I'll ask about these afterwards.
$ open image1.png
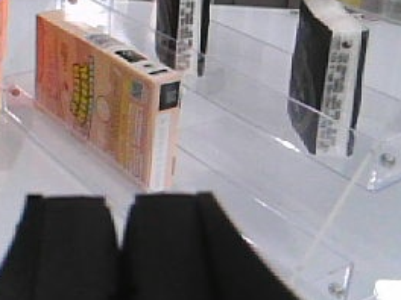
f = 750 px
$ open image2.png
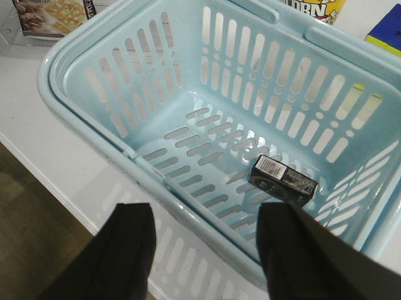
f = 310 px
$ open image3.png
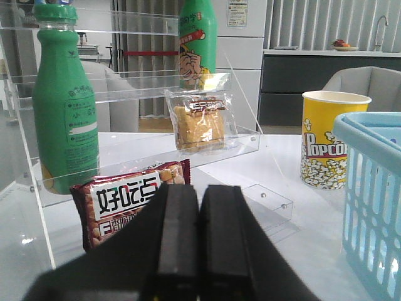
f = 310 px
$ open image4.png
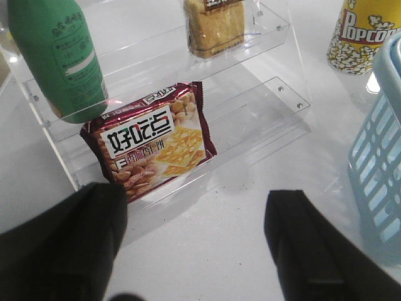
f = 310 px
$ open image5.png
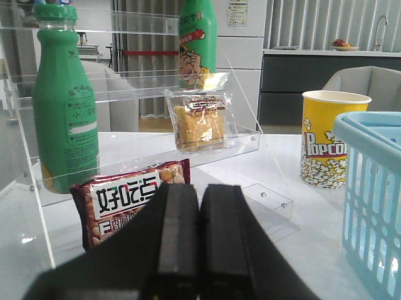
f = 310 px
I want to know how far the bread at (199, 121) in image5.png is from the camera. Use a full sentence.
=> Seen from the camera, the bread at (199, 121) in image5.png lies at a depth of 465 mm.
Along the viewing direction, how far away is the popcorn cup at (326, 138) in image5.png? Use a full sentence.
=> The popcorn cup at (326, 138) in image5.png appears at a camera distance of 571 mm.
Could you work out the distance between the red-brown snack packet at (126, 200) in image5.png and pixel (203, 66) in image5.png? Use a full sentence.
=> Measured point to point, the red-brown snack packet at (126, 200) in image5.png and pixel (203, 66) in image5.png are 271 mm apart.
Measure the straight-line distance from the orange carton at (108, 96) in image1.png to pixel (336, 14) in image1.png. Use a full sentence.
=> The segment joining the orange carton at (108, 96) in image1.png and pixel (336, 14) in image1.png has a length of 173 mm.
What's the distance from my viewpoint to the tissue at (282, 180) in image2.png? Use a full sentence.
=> The camera is separated from the tissue at (282, 180) in image2.png by 354 mm.
